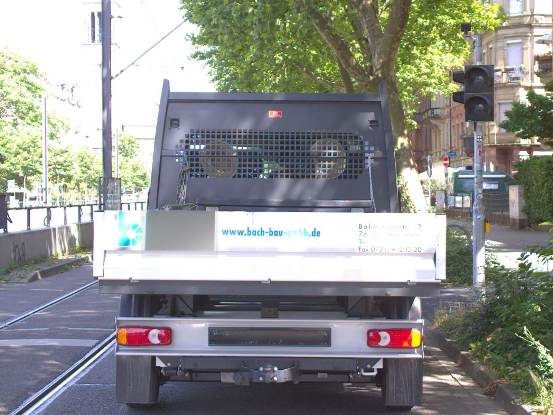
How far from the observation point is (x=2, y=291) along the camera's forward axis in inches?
708

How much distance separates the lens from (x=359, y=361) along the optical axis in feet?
23.8

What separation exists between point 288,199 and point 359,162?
63 cm

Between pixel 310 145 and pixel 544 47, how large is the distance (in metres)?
70.8

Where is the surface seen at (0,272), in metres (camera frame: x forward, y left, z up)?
(19.52, 4.54, -1.06)

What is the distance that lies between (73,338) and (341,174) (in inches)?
168

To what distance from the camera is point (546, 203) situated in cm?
3927

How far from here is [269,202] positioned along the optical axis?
923 centimetres

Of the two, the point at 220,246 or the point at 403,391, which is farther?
the point at 403,391

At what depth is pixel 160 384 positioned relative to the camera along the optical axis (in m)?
7.81

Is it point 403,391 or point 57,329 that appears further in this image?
point 57,329

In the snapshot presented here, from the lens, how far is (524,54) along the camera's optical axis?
78370 millimetres

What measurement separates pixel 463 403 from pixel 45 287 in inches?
447

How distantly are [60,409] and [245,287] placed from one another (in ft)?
6.88

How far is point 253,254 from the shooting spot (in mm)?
6794

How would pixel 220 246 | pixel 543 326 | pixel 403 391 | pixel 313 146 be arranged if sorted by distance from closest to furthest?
pixel 220 246, pixel 403 391, pixel 313 146, pixel 543 326

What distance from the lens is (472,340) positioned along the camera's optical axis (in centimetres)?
1091

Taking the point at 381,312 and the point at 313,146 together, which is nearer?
the point at 381,312

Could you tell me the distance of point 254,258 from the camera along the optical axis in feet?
22.4

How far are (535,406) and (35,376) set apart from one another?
413cm

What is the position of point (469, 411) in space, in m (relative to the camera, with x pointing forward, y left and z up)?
(8.30, -1.35, -1.42)

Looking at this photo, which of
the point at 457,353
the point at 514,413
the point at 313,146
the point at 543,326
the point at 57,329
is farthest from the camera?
the point at 57,329

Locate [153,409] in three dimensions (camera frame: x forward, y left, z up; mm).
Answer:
(7613, 789, -1288)
